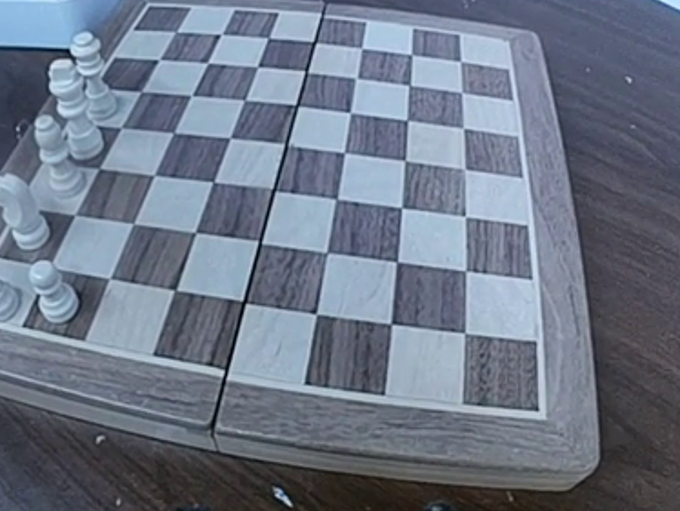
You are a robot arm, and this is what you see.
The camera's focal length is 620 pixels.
Which is farther from the spot the photo was taken from, the surface at (371, 500) or the surface at (319, 150)? Tell me briefly. -> the surface at (319, 150)
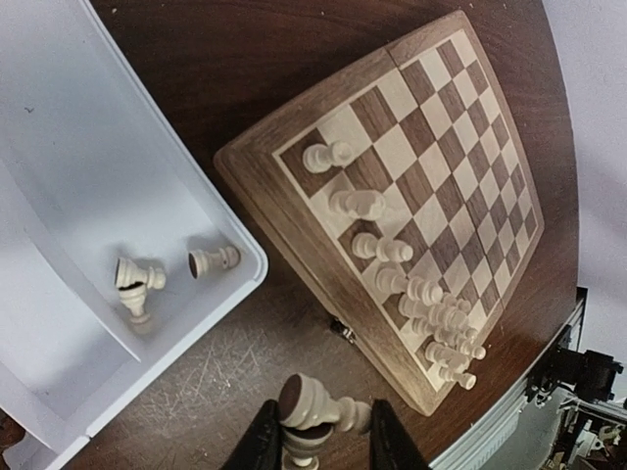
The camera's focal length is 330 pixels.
Which is farther from the spot the photo was taken from, the surface at (591, 87) or the surface at (430, 225)? Tell me briefly. -> the surface at (591, 87)
